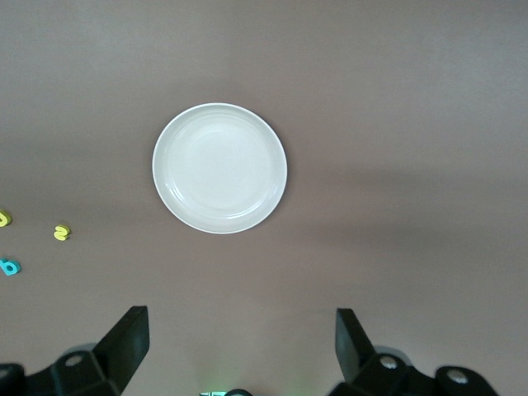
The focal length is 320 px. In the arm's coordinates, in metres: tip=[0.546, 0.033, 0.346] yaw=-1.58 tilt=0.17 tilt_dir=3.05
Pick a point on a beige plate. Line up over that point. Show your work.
Beige plate: at (220, 167)
Where the gripper would land: (259, 174)
Gap right in the image ≈ -0.059 m
Gap up in the image ≈ 0.012 m
Image right, in the arm's axes = (cos(yaw), sin(yaw)) = (cos(-1.58), sin(-1.58)) = (-0.009, -1.000)
Image up, in the arm's axes = (-sin(yaw), cos(yaw)) = (1.000, -0.009)
Move = gap right × image right + gap up × image up = -0.059 × (-0.009, -1.000) + 0.012 × (1.000, -0.009) = (0.013, 0.059) m
Goal = tip + move = (0.546, 0.033) + (0.013, 0.059) = (0.559, 0.092) m
Length of the move = √(0.013² + 0.059²) = 0.060 m
Lined up before the move (within 0.02 m)? 0.060 ≥ 0.02, so no
